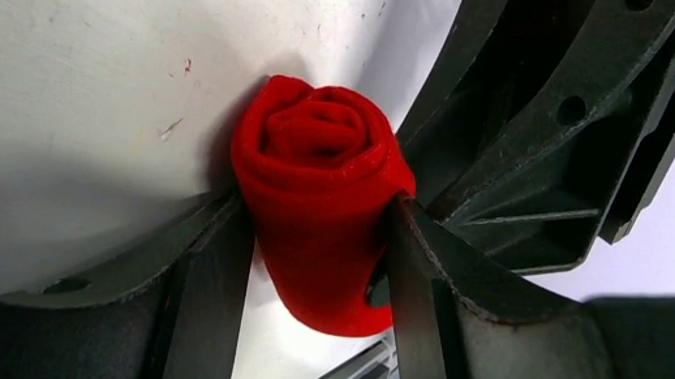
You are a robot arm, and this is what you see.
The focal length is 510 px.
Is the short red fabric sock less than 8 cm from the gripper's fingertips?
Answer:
Yes.
